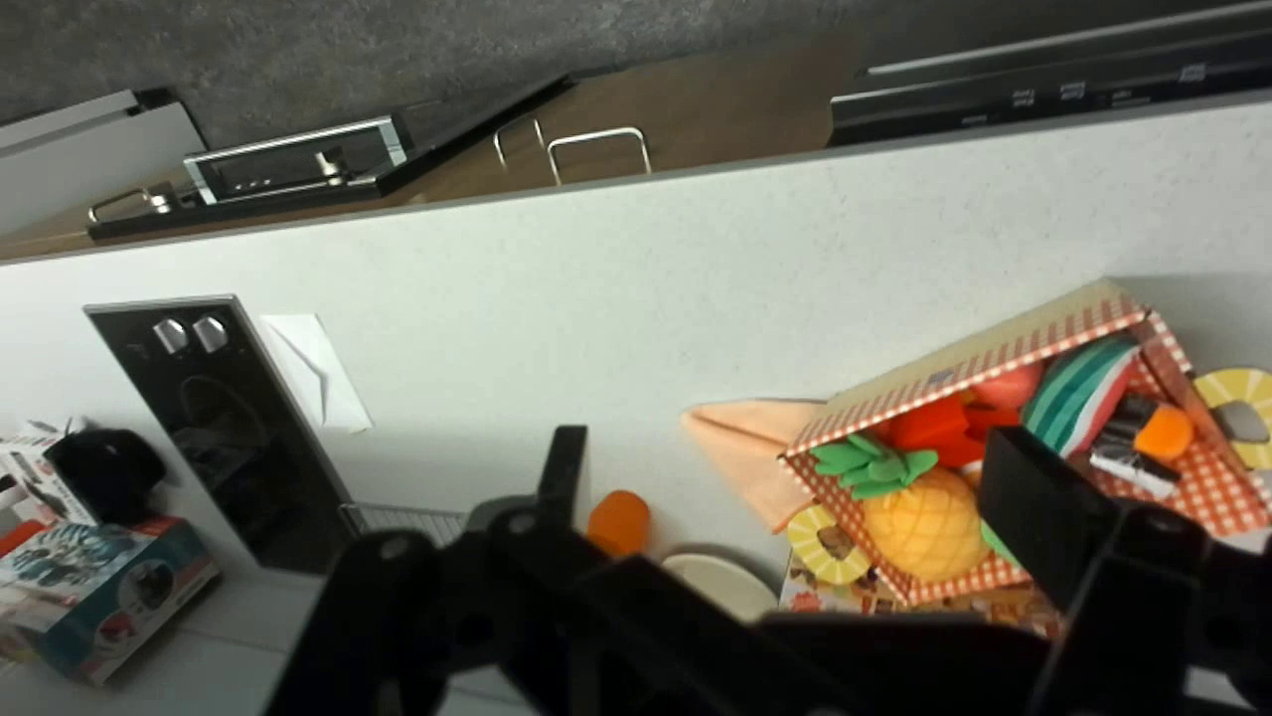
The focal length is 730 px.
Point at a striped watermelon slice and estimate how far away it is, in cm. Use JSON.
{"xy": [1083, 394], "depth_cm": 49.0}
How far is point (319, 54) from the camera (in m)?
1.71
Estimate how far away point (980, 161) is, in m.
0.50
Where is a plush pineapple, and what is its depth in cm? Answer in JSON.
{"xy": [924, 521], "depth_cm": 55.2}
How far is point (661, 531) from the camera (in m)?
0.84
